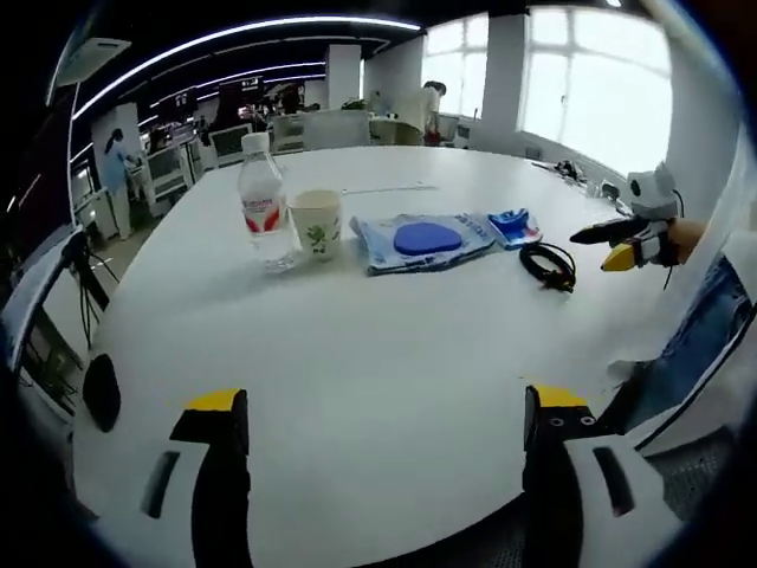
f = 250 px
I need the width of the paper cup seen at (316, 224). About 0.059 meters.
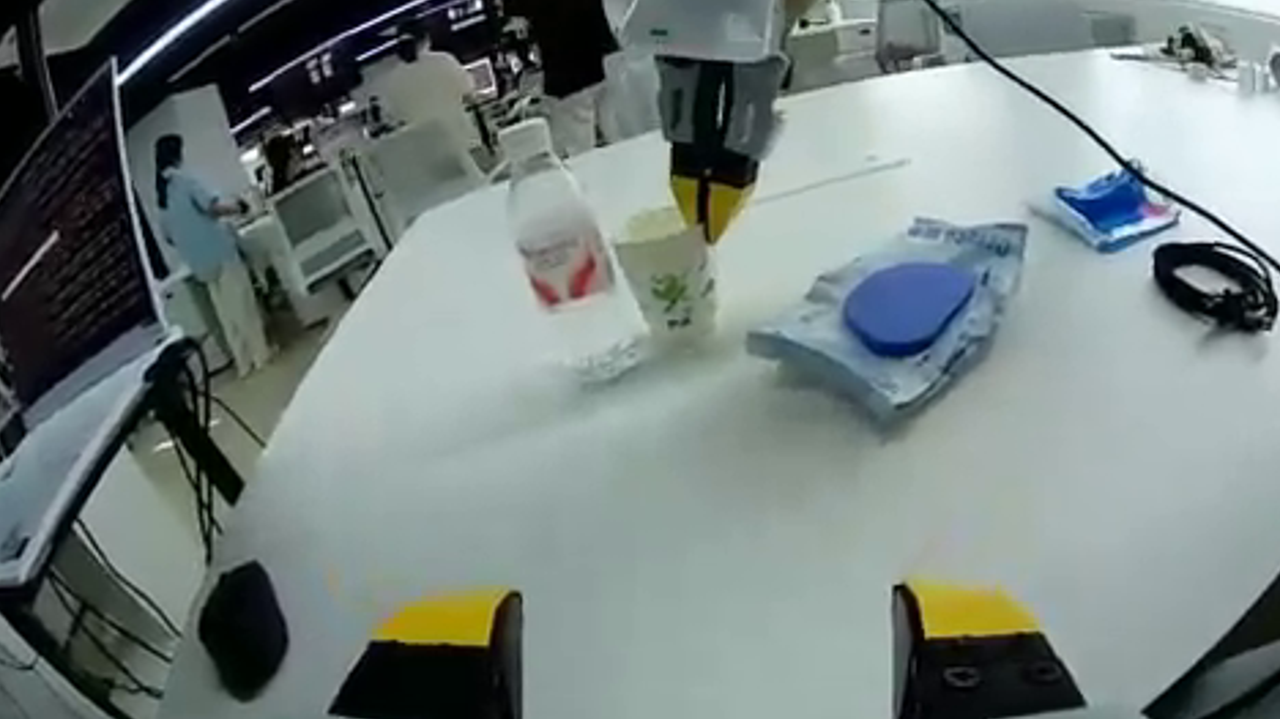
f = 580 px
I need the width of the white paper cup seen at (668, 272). About 0.054 meters.
